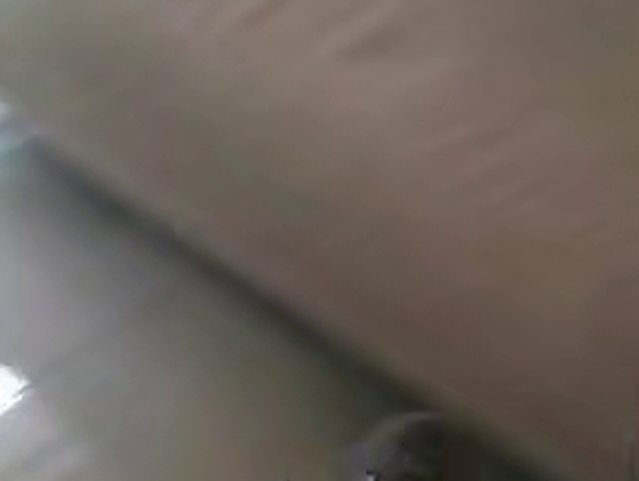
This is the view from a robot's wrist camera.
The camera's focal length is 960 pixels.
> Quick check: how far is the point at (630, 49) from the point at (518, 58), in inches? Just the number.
4.5
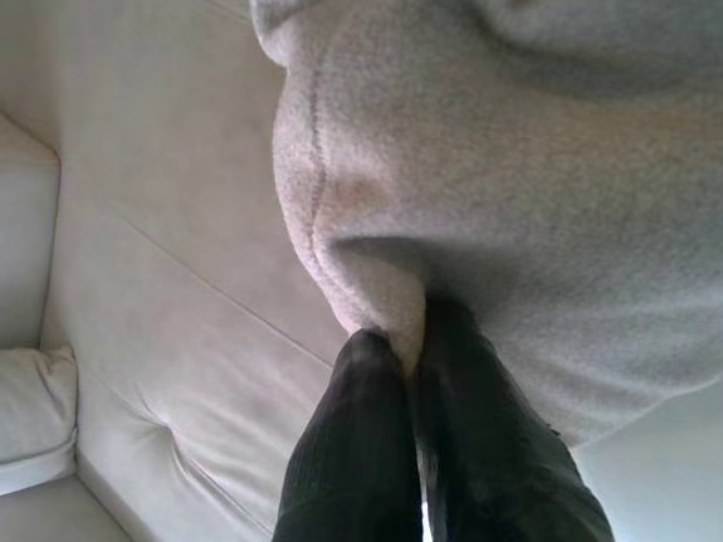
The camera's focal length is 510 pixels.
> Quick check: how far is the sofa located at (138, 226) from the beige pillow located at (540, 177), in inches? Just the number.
23.9
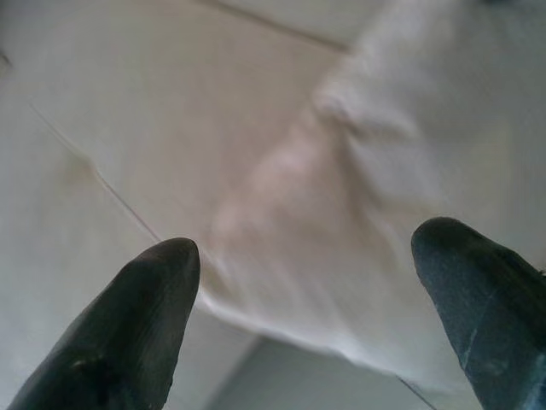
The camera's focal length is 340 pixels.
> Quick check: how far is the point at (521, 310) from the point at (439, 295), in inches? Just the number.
1.1
